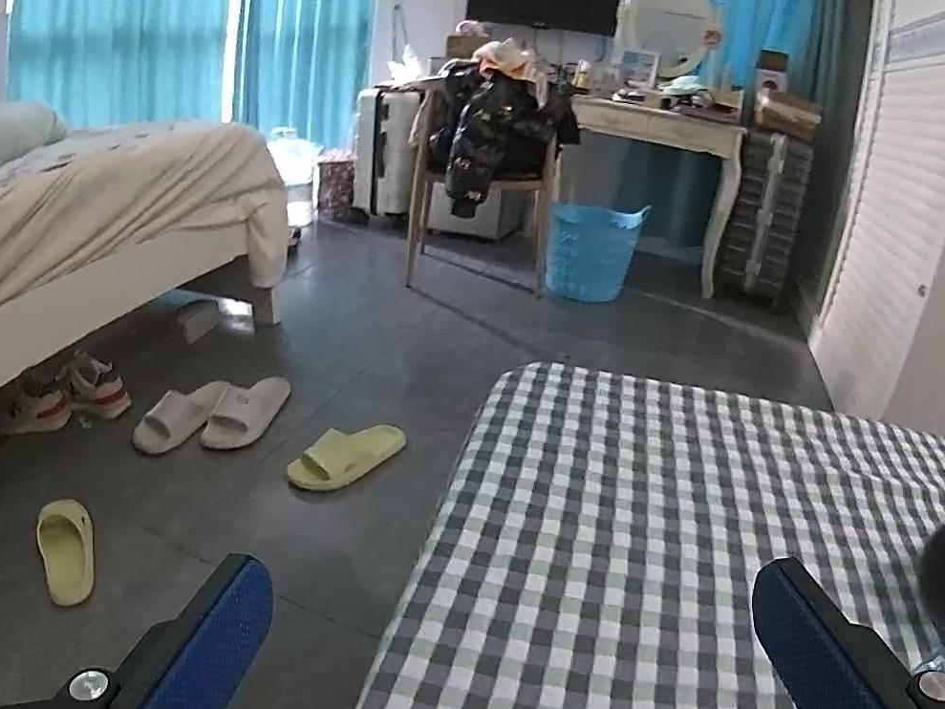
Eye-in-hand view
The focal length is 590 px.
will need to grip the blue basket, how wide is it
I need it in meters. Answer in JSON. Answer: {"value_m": 0.32}
